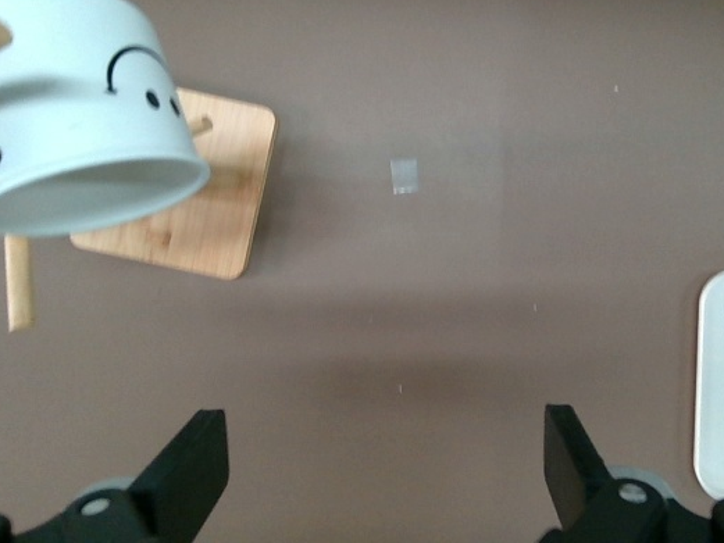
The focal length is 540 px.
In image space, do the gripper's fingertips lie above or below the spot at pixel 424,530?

above

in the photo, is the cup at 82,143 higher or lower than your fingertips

higher

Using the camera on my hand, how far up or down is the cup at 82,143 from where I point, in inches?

3.4 inches up

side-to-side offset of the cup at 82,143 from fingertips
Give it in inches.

4.9 inches to the left

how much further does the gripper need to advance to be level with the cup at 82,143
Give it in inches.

2.2 inches

